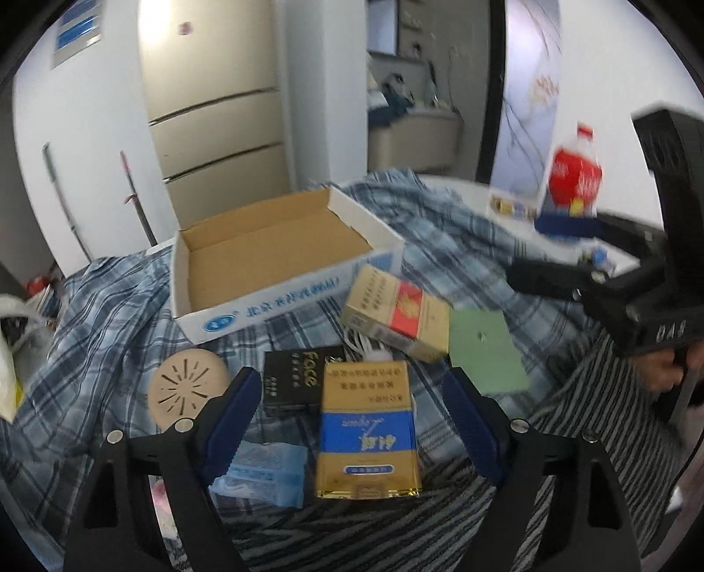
Could you estimate how far the spot at pixel x=412, y=482 is from the camera? (in cm) -> 11.5cm.
Please compare the spot at pixel x=295, y=384 and the spot at pixel x=437, y=166 and say which is nearer to the camera. -> The spot at pixel x=295, y=384.
Work out how far the spot at pixel x=188, y=325 is from the camera's viewpoint. (in cm) -> 20.5cm.
hey which is further back, the spot at pixel x=445, y=285 or the spot at pixel x=521, y=183 -> The spot at pixel x=521, y=183.
Could you estimate how far the spot at pixel x=244, y=425 is from the camera? (in cm) -> 8.1cm.
Measure the straight-line distance from the spot at pixel x=412, y=482 to the spot at pixel x=188, y=325. (in cm) -> 21.0cm.
From the spot at pixel x=437, y=166, how far is the spot at pixel x=295, y=384? (in cm) -> 189.9cm.
